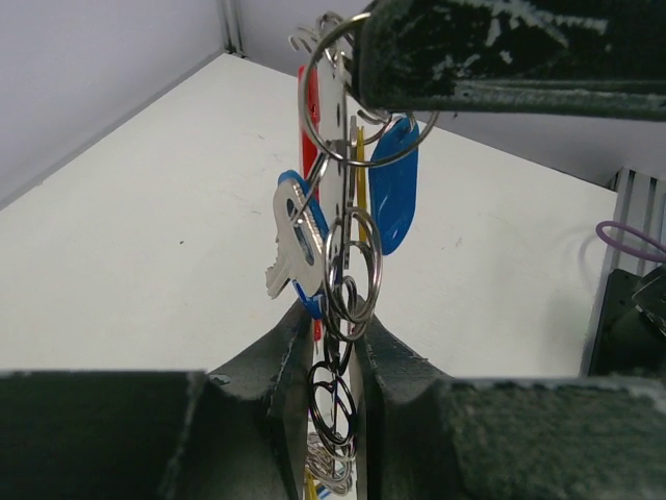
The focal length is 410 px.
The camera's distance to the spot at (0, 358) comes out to 41.2 centimetres.
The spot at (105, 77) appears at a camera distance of 60.9 centimetres.
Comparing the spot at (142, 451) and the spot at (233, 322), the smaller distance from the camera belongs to the spot at (142, 451).
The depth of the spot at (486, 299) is 46.7 centimetres.
